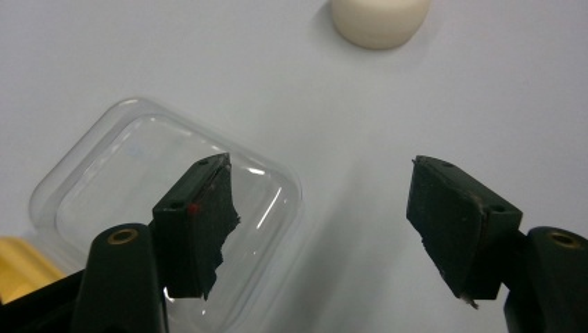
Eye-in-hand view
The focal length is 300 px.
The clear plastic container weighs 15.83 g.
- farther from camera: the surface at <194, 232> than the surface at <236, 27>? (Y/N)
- N
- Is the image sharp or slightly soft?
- Slightly soft
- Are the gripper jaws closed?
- No, they're open
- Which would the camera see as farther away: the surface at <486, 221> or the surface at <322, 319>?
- That would be the surface at <322, 319>.
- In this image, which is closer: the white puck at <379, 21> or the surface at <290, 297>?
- the surface at <290, 297>
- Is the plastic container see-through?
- Yes, it's clear
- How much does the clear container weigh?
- 15.83 g
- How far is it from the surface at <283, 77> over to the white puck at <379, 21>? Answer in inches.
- Approximately 2.8 in.
